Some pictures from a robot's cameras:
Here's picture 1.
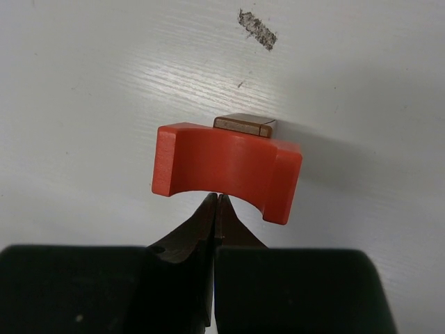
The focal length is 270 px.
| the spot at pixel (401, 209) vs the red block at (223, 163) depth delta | 61 mm. |
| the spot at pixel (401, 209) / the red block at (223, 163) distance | 136 mm. |
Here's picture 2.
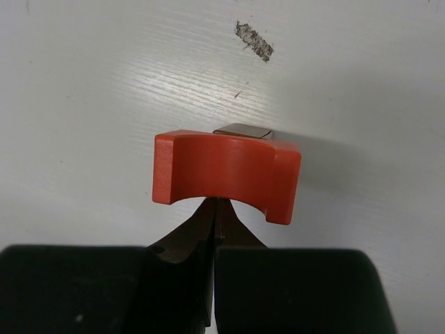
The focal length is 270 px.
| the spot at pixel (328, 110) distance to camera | 178 mm. |
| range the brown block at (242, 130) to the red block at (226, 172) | 57 mm. |
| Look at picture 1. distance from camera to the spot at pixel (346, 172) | 183 mm. |
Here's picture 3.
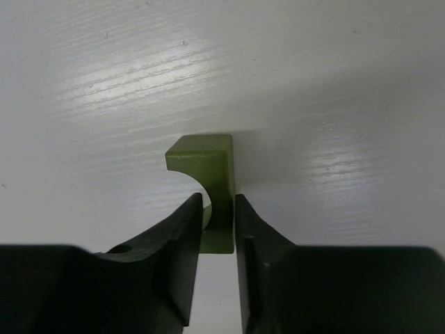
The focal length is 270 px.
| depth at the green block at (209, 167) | 128 mm. |
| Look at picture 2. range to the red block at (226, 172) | 122 mm. |
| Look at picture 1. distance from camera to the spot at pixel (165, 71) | 195 mm. |
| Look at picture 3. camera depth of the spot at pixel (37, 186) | 178 mm. |
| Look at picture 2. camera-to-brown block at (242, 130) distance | 172 mm. |
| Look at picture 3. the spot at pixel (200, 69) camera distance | 141 mm. |
